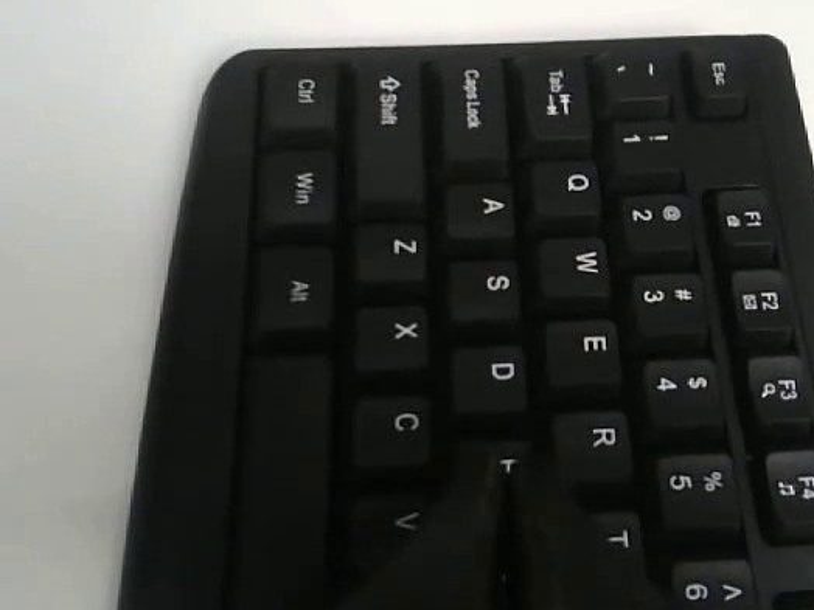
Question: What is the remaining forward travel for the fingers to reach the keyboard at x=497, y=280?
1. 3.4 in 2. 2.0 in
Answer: 2.

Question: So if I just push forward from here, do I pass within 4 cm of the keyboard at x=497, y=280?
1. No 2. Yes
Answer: 2.

